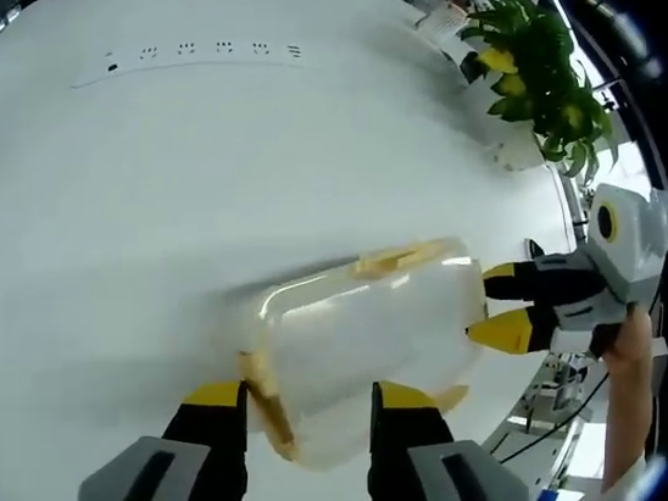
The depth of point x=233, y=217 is 17.9cm.
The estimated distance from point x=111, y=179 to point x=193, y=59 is 15.6cm.
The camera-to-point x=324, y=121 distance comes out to 23.7cm.
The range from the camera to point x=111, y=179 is 13.6cm.
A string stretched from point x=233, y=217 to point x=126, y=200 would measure 8.7cm.
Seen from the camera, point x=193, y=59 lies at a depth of 18.3cm.
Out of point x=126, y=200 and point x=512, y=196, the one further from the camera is point x=512, y=196.
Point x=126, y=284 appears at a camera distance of 13.3cm.
